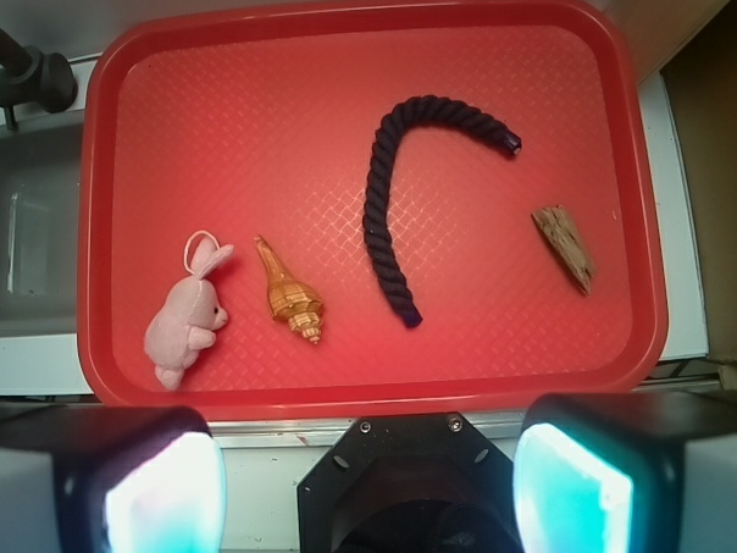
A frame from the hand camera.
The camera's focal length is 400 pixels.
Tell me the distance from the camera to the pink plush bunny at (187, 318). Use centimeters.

26.3

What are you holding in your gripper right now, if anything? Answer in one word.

Nothing

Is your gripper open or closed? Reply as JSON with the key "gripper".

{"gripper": "open"}

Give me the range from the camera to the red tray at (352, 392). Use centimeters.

27.6

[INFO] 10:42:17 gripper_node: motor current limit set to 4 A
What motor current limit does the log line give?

4 A

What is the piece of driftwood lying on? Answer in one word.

Tray

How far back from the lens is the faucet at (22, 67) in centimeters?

28.1

